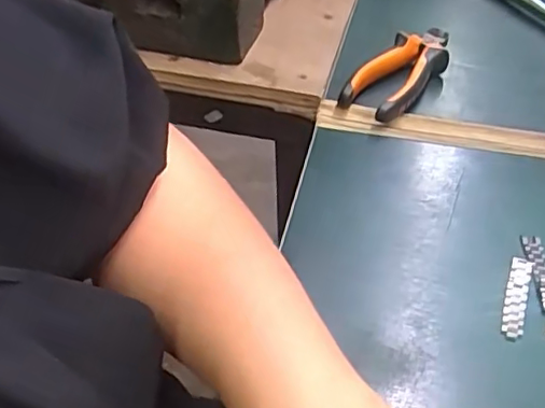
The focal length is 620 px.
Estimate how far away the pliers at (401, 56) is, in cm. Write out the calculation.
Edge pixels: (343, 108), (434, 29)
True span parallel to the image plane ≈ 10.4 cm
Span in the image = √((434 − 343)² + (108 − 29)²) = 121 px
Depth = focal length × true span / span in the image = 620 × 10.4 / 121 = 53.3 cm
